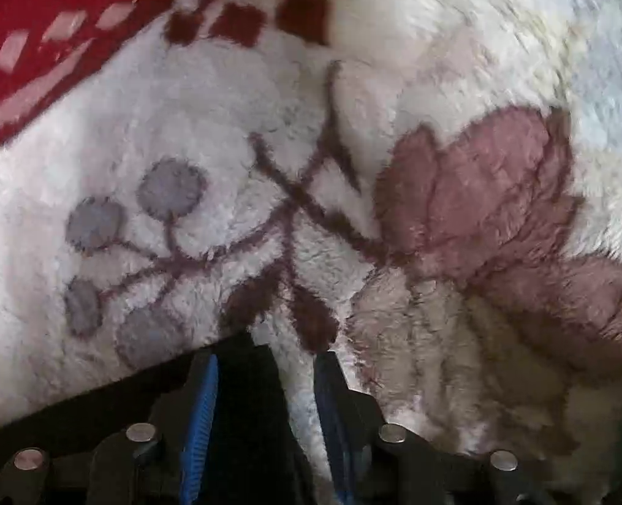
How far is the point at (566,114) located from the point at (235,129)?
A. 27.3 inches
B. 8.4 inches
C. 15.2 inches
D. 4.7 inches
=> D.
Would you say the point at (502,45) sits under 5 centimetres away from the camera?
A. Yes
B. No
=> B.
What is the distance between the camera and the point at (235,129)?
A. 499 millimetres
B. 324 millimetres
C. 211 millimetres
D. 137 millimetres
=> D.
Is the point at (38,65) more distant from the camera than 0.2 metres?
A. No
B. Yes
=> A.
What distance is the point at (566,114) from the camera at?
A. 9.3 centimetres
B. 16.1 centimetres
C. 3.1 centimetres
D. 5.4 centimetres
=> A.
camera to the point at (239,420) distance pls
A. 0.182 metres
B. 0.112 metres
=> B.
